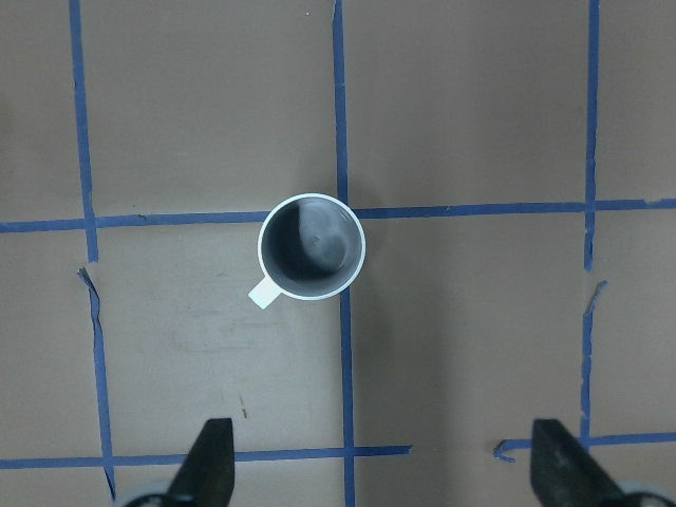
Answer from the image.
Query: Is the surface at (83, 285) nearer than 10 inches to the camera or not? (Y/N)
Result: N
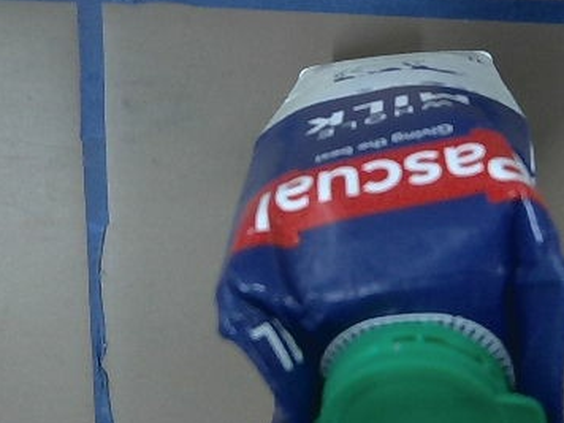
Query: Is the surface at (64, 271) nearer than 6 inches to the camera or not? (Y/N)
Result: N
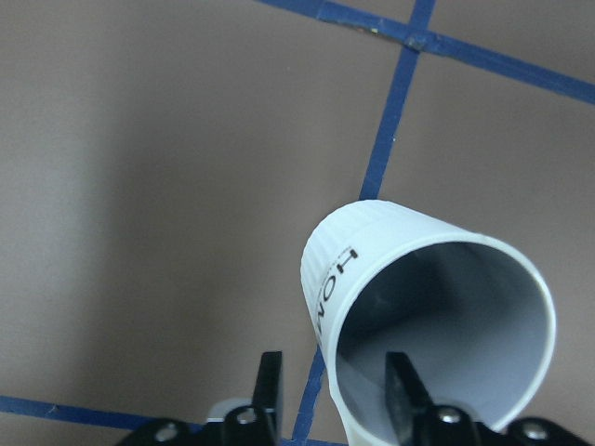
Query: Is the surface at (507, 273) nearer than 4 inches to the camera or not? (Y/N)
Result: N
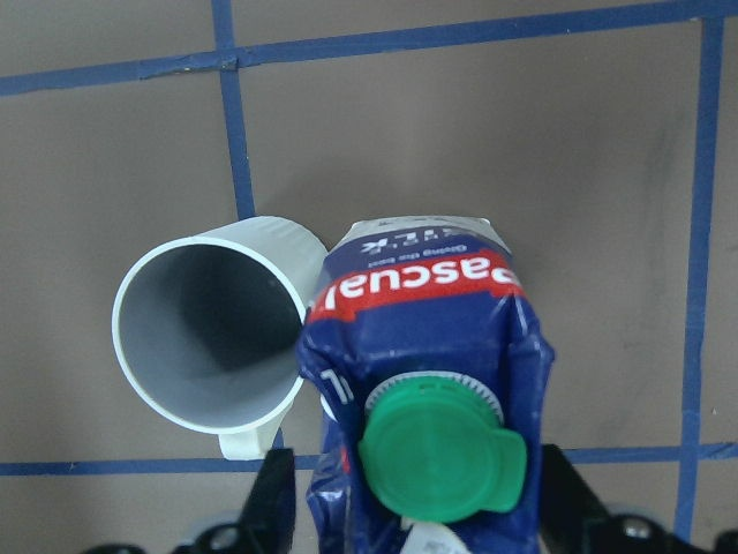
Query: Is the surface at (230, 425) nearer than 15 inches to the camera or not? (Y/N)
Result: Y
